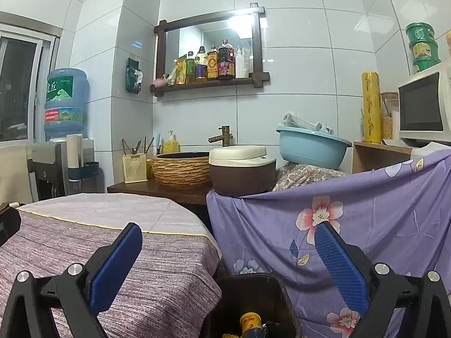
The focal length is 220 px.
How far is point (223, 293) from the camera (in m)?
0.555
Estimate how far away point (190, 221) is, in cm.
59.8
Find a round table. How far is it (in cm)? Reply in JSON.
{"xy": [172, 265], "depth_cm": 37.2}
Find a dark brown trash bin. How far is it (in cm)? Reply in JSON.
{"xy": [251, 317], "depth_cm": 54.1}
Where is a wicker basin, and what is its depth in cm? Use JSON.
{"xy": [181, 169], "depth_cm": 90.4}
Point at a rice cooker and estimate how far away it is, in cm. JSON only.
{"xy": [242, 169], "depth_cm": 77.4}
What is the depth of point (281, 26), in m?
1.101
